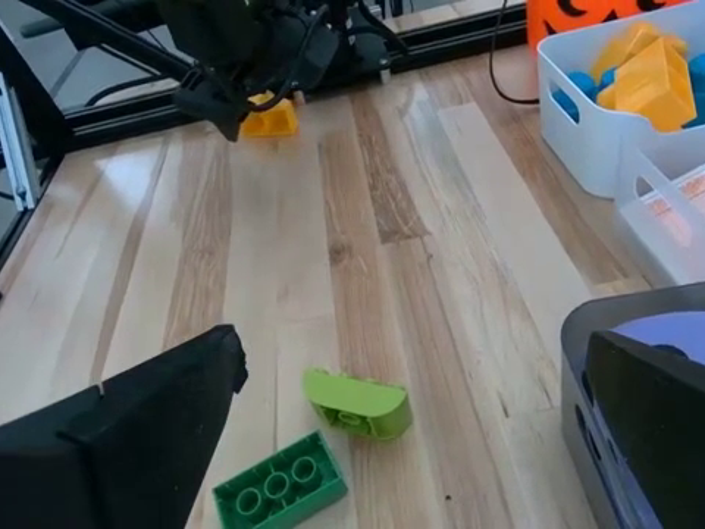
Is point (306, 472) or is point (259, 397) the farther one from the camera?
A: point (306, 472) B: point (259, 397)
B
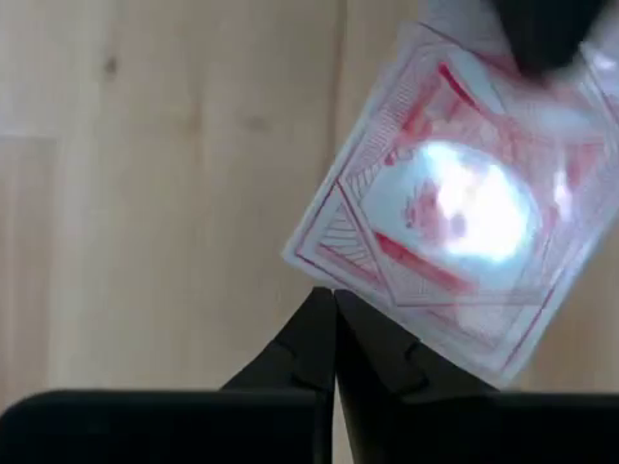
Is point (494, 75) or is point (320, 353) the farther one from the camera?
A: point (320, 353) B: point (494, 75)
B
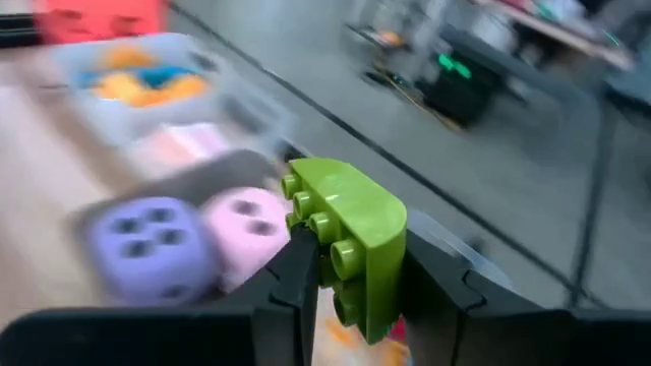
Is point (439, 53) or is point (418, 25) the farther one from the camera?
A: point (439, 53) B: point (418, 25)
B
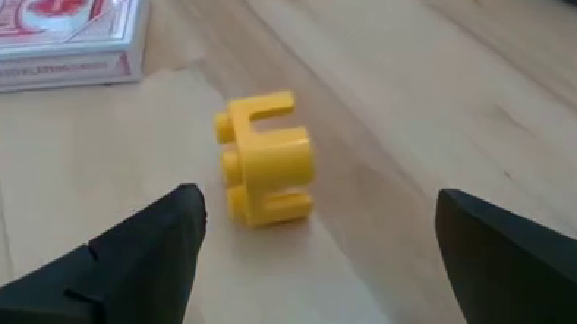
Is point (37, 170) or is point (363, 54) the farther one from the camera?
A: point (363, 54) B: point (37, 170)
A
